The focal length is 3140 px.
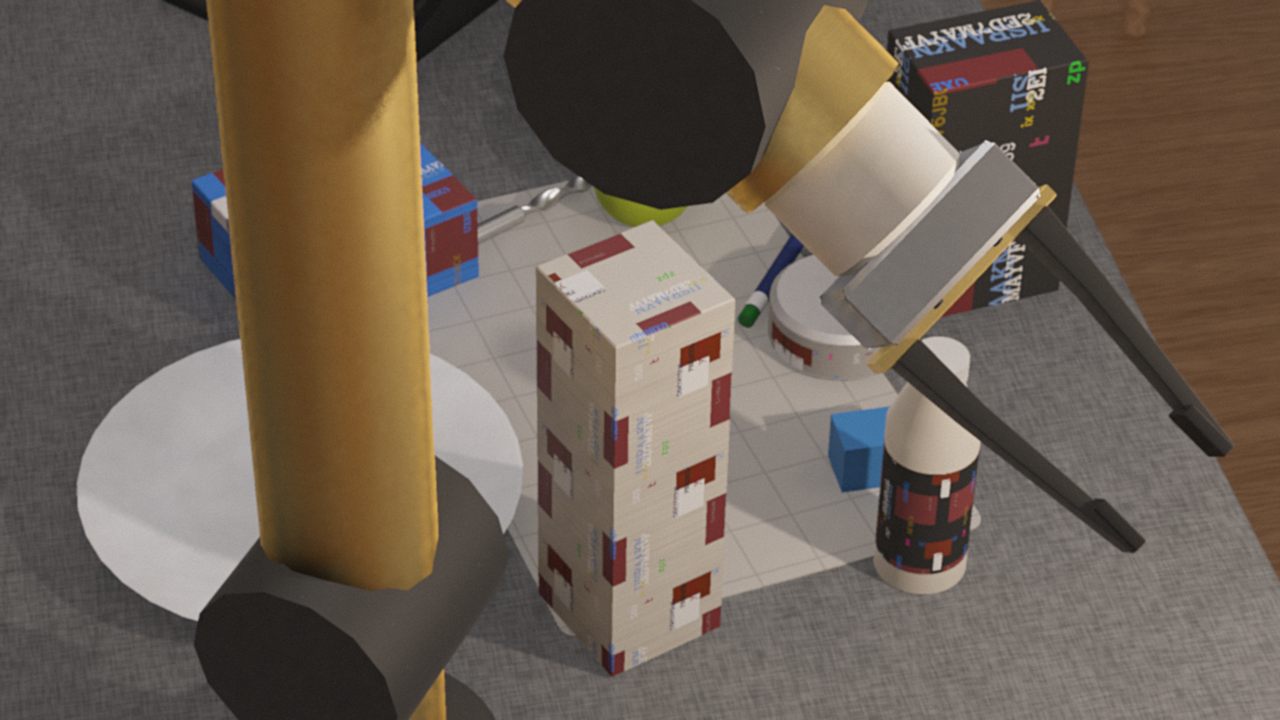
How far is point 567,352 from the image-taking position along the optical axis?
1559 millimetres

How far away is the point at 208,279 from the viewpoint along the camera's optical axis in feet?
6.250

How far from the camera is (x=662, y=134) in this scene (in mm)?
1186

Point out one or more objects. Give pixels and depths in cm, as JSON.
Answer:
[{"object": "box", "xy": [632, 444], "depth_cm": 155.8}]

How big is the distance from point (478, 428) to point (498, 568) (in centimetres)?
27.6

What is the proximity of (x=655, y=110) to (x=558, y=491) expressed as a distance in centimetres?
48.2

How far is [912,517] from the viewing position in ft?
5.494

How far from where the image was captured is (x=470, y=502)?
1.499m

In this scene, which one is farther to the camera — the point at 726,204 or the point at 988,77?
the point at 726,204

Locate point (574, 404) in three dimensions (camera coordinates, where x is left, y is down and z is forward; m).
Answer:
(0.033, 0.022, 1.575)

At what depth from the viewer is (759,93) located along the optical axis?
3.787 feet

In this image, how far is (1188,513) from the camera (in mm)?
1763

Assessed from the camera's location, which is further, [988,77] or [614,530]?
[988,77]

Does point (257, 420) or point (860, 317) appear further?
point (257, 420)

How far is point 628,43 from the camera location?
116.6 cm

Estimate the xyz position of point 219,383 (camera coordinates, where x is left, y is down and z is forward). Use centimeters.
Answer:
(24.2, 1.4, 181.2)

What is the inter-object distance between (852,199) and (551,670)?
53.6cm

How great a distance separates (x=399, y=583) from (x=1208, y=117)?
2224 mm
